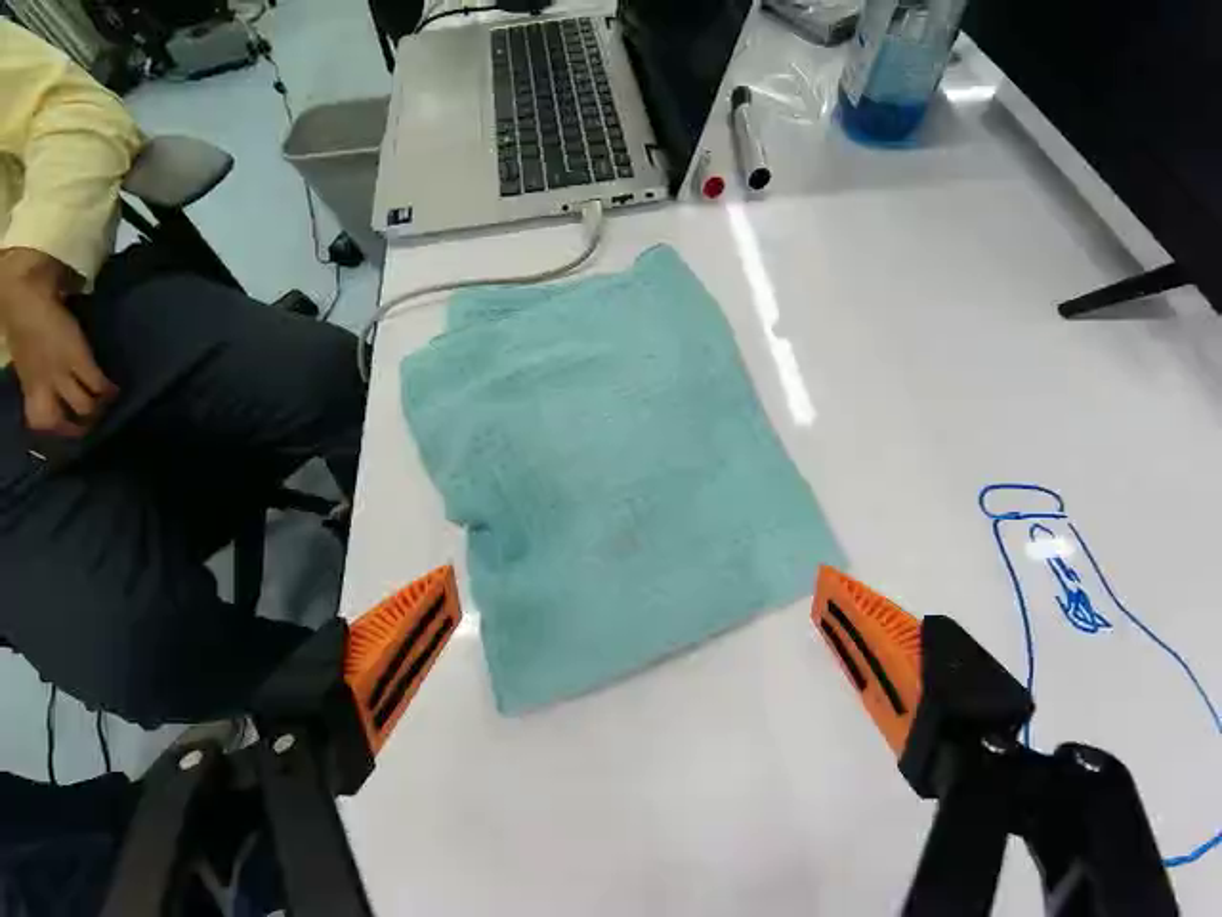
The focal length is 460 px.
(1) Depth estimate for the laptop, please. Report lengths in centimetres.
Solution: 38.6
(2) Does the green towel measure wider than 30 cm across?
Solution: nope
(3) the depth at the green towel? Report lengths in centimetres.
Solution: 22.5
